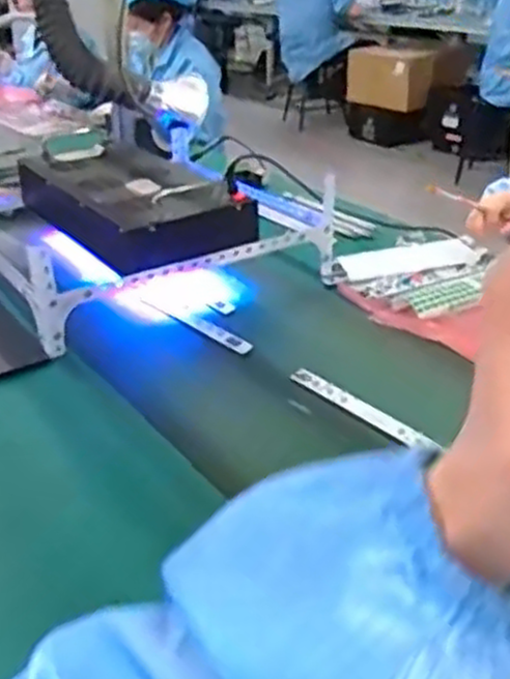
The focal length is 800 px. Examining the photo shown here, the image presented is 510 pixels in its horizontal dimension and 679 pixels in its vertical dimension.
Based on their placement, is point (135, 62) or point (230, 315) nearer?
point (230, 315)

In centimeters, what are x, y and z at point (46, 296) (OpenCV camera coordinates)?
(-28.2, -5.8, 107.1)

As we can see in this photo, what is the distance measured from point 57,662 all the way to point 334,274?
1008 millimetres

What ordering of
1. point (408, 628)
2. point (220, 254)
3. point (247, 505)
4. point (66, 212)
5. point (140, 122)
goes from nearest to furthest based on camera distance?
point (408, 628) < point (247, 505) < point (220, 254) < point (66, 212) < point (140, 122)

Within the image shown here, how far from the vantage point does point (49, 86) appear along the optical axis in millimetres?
2377

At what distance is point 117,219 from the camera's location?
1.13 m

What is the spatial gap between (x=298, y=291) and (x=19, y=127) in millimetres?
1402

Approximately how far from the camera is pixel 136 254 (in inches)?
45.65

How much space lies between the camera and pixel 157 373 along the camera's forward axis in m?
1.25

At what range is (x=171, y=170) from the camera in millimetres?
1397

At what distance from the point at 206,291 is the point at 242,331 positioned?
102mm

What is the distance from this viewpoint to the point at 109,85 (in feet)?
5.35

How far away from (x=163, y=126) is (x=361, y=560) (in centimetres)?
146.7

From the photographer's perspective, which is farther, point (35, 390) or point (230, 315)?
point (230, 315)

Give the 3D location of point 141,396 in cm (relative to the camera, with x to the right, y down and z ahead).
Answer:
(-17.7, 8.8, 125.6)

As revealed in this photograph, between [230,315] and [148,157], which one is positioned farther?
[148,157]

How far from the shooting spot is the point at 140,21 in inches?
85.40

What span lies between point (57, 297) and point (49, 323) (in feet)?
0.14

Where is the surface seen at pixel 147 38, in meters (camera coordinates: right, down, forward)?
(-0.306, -0.862, 2.221)

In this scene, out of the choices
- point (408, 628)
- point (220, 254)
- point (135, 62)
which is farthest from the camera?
point (135, 62)

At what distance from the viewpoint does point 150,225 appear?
3.761 feet

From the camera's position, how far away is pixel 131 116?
1599 mm
